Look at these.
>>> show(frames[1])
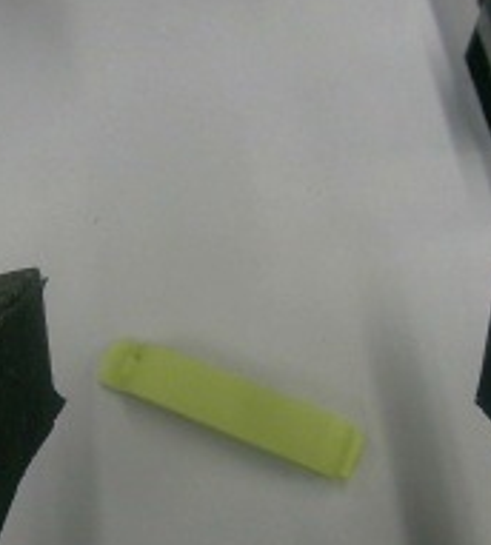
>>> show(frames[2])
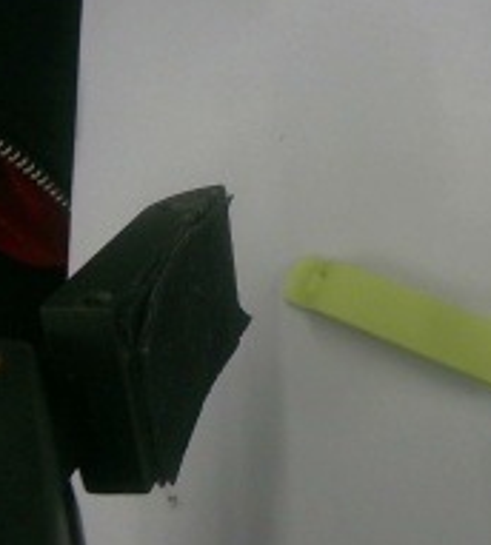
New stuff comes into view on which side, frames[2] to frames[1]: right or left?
right
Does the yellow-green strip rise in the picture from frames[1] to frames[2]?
yes
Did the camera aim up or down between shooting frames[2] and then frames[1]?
up
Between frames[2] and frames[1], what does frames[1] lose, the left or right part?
left
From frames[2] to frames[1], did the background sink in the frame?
yes
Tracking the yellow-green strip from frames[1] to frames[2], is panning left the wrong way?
yes
